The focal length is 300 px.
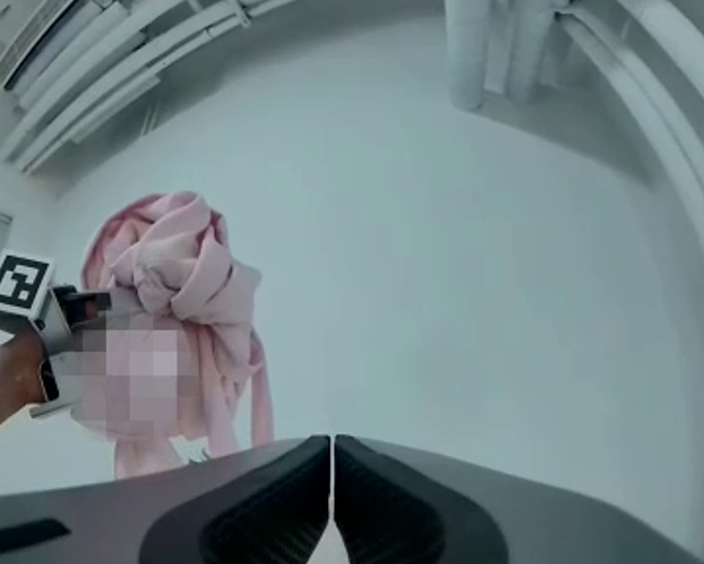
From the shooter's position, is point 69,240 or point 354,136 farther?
point 69,240

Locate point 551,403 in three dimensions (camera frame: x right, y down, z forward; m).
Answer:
(0.520, 0.312, 0.667)

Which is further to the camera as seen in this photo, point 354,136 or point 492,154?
point 354,136

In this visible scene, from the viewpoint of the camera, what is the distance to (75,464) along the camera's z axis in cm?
100.1

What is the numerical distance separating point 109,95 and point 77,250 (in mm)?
933

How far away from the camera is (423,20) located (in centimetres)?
111.9

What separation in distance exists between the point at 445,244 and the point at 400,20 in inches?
46.35

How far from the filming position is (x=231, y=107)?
1270 mm

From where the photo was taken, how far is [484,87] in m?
0.95

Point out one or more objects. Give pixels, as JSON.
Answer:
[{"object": "lifted pink laundry", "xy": [179, 283]}]

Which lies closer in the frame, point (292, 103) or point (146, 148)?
point (292, 103)

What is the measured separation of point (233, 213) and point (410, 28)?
3.799 feet

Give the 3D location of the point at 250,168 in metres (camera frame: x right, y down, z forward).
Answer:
(-0.402, -0.461, 1.115)

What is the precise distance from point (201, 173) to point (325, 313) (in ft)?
2.89

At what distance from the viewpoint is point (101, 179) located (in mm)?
1484

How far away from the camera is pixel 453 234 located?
2.773ft

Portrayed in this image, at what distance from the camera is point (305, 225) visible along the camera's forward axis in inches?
38.47

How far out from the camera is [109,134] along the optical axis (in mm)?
1634
